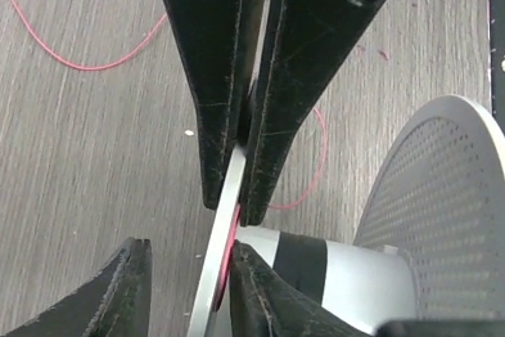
1. hmm, the white perforated spool... left of my hand or right?
[A] right
[B] left
[A]
2. What's the distance from my viewpoint to the white perforated spool?
[A] 150 millimetres
[B] 69 millimetres
[A]
